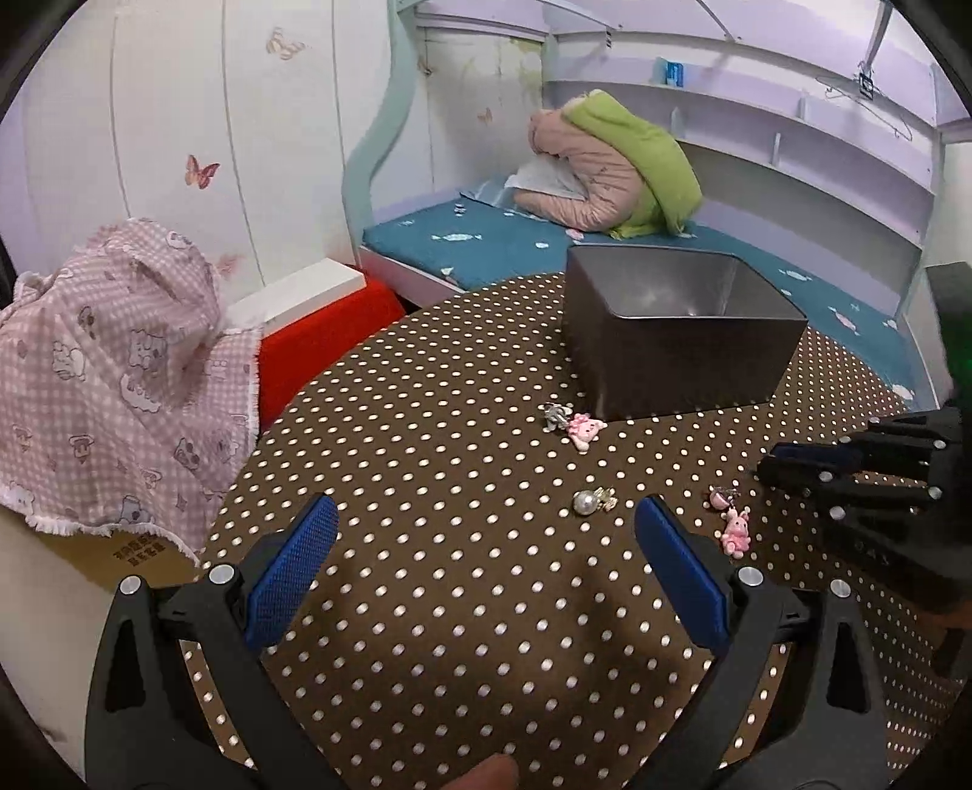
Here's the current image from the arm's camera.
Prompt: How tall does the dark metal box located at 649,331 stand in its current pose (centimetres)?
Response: 6.9

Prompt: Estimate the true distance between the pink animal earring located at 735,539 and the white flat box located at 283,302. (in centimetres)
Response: 120.8

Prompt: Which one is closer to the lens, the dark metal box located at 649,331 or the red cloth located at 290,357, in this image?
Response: dark metal box

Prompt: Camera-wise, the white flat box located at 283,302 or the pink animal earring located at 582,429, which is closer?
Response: pink animal earring

